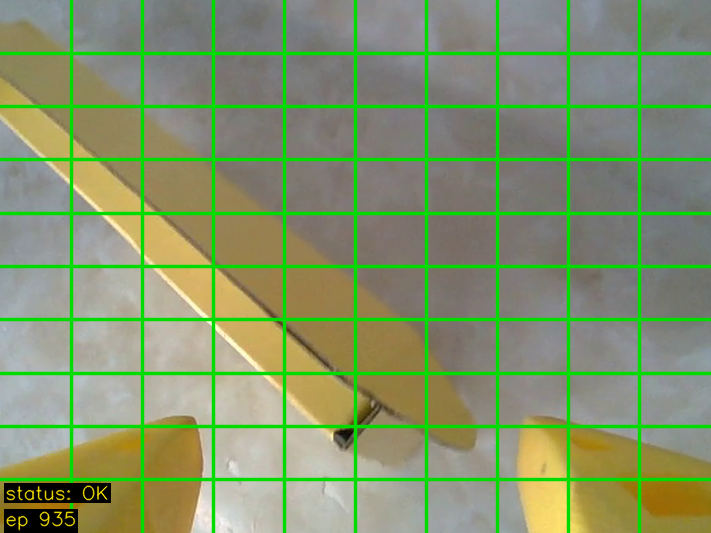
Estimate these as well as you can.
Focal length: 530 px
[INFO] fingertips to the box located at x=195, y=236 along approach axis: 2.1 inches.
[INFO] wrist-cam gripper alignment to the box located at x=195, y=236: 1.6 inches left, 0.6 inches up.
